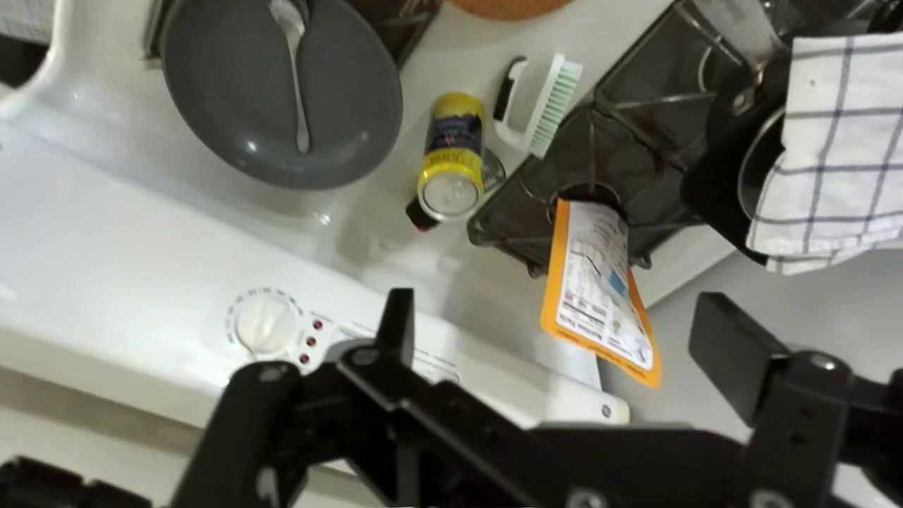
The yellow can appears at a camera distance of 43.3 centimeters.
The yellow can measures 5.0 centimeters across.
